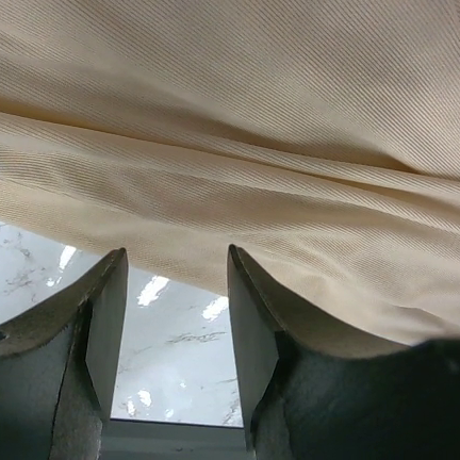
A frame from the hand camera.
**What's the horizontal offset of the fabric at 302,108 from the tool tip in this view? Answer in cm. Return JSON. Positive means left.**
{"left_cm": -4.7}

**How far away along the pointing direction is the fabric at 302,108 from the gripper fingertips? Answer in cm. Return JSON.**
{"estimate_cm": 4.5}

